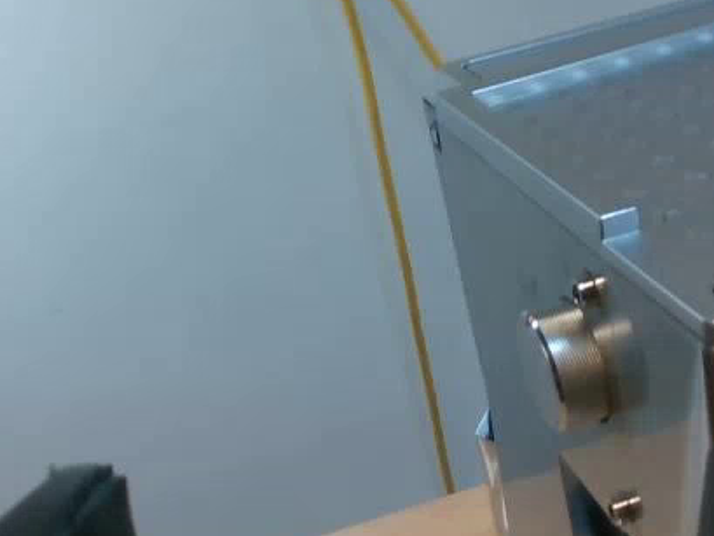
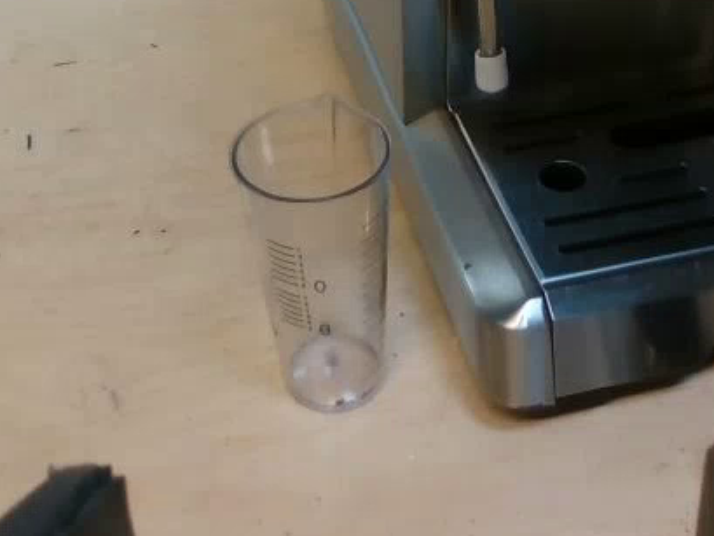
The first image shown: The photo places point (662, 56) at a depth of 16 inches.
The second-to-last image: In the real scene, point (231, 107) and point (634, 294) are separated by 34 inches, point to point.
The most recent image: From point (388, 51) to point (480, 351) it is 6 inches.
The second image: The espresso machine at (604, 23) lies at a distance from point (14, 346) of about 11 inches.
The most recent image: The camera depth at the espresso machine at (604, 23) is 17 inches.
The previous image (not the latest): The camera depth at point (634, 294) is 10 inches.
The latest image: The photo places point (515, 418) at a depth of 16 inches.
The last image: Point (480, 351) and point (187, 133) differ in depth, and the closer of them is point (480, 351).
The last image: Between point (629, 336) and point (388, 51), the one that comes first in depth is point (629, 336).
